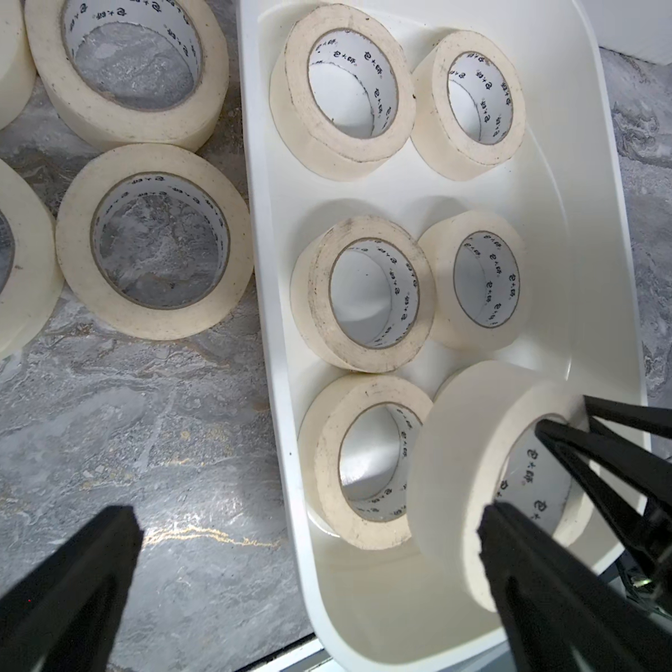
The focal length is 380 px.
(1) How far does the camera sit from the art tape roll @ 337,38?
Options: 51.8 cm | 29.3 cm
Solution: 29.3 cm
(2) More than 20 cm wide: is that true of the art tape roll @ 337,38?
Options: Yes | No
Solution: No
